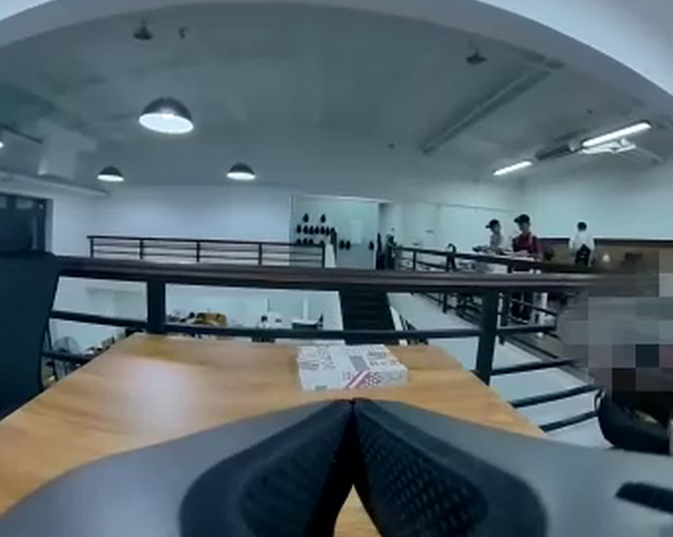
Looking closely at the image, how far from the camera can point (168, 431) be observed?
18.35 inches

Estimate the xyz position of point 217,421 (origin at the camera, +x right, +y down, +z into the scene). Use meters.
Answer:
(-0.228, 0.292, 0.517)

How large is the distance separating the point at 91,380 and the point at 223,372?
323mm

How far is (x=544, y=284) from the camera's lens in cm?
115.0

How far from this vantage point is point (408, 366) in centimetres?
81.2

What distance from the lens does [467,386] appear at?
70.4 centimetres

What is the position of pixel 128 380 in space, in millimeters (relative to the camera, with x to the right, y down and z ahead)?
(-496, 269, 616)

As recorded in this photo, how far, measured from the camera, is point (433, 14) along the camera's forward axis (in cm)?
112.5

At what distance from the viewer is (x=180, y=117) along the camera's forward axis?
2592 mm

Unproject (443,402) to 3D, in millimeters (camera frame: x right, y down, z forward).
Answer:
(242, 309, 626)

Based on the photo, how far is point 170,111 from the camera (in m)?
2.508

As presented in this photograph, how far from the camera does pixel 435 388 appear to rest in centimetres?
69.4

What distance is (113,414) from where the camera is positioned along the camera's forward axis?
1.578 feet
